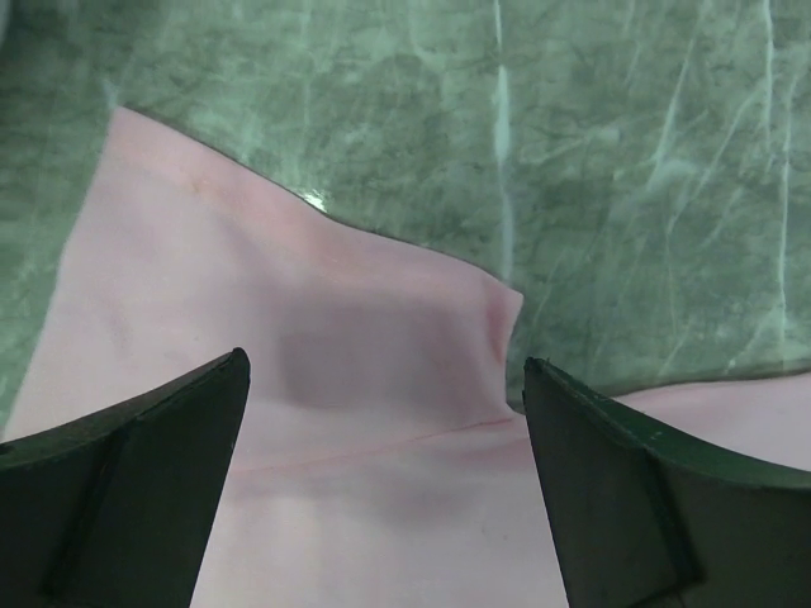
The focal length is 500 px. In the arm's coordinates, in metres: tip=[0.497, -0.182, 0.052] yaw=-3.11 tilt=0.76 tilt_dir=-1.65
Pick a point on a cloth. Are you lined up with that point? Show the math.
Cloth: pixel (384, 488)
Where the gripper would land, going straight down: (378, 344)
Gap right in the image ≈ 0.003 m
Gap up in the image ≈ -0.058 m
Image right, in the arm's axes = (cos(yaw), sin(yaw)) = (cos(-3.11), sin(-3.11)) = (-1.000, -0.032)
Image up, in the arm's axes = (-sin(yaw), cos(yaw)) = (0.032, -1.000)
Move = gap right × image right + gap up × image up = 0.003 × (-1.000, -0.032) + (-0.058) × (0.032, -1.000) = (-0.005, 0.058) m
New position = tip + move = (0.497, -0.182) + (-0.005, 0.058) = (0.492, -0.124) m
Length of the move = √((-0.005)² + 0.058²) = 0.058 m
Lined up (within 0.02 m)? 0.058 ≥ 0.02, so no
